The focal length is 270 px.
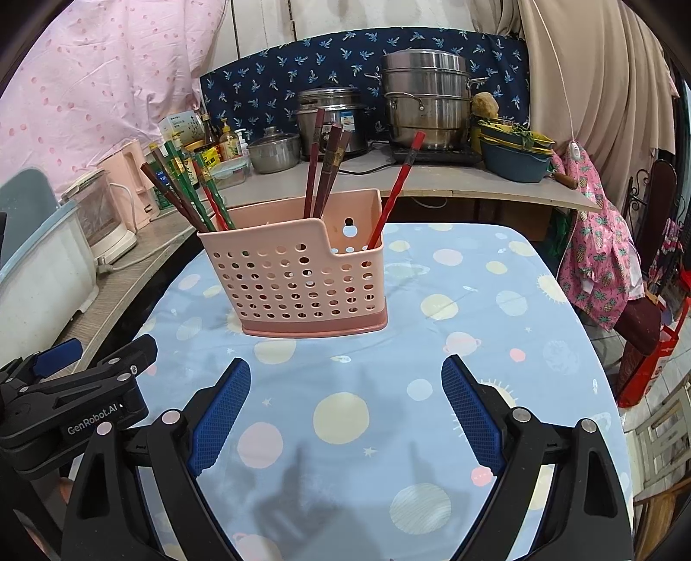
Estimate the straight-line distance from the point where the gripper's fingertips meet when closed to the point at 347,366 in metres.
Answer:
0.148

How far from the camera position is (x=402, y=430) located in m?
0.211

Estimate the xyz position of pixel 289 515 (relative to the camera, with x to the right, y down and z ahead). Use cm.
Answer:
(-4.8, 18.6, 15.8)

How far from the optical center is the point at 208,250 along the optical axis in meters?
0.249

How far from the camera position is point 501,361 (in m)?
0.244

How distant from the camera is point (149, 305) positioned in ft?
1.371

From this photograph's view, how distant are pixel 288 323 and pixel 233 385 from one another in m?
0.218

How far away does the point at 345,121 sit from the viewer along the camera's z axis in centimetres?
73.8

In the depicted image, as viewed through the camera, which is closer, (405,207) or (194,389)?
(194,389)

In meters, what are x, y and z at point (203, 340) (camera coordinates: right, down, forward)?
(-0.196, 0.068, 0.323)

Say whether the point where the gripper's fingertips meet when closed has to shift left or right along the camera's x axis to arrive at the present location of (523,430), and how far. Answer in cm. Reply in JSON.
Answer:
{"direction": "right", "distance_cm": 4.9}

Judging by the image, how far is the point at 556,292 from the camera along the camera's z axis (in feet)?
0.998

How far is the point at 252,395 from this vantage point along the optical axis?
0.255 metres

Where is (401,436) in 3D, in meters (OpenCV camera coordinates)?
(0.047, 0.128, 0.206)

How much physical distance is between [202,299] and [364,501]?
0.371m

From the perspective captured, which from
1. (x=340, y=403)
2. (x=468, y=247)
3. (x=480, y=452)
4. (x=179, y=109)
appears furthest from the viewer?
(x=179, y=109)

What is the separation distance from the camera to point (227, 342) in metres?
0.316

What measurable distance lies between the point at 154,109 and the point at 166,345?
0.991 m

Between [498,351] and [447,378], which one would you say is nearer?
[447,378]

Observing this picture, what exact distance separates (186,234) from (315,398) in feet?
1.457

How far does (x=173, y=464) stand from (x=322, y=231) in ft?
0.669

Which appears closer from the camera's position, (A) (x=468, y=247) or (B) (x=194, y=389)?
(B) (x=194, y=389)

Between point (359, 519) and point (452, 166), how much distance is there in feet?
2.724

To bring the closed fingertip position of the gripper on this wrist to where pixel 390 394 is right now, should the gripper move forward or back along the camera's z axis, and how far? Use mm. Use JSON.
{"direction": "forward", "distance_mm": 111}

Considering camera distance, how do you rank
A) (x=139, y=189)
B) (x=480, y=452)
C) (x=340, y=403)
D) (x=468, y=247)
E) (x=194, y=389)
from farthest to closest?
(x=139, y=189) → (x=468, y=247) → (x=194, y=389) → (x=340, y=403) → (x=480, y=452)

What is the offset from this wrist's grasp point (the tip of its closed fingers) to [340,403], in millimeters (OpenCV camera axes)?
(-8, 71, 111)

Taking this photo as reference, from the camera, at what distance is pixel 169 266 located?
18.73 inches
